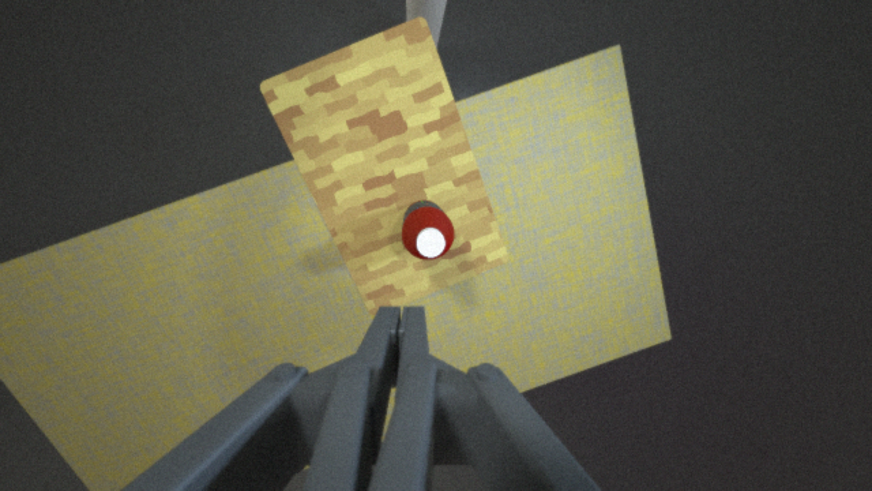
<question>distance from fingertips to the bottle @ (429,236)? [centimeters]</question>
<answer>23.3 cm.</answer>
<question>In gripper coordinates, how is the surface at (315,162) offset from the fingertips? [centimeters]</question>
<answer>16.6 cm left, 4.8 cm up, 39.4 cm forward.</answer>
